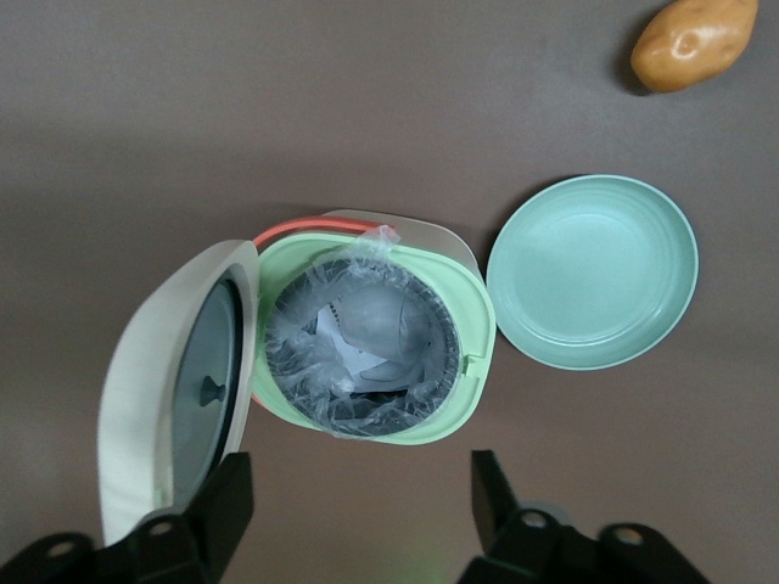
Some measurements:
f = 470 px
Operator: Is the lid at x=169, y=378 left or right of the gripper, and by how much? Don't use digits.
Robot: left: eight centimetres
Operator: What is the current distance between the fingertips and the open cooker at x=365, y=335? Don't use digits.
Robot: eighteen centimetres
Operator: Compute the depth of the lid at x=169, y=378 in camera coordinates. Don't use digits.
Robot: nineteen centimetres
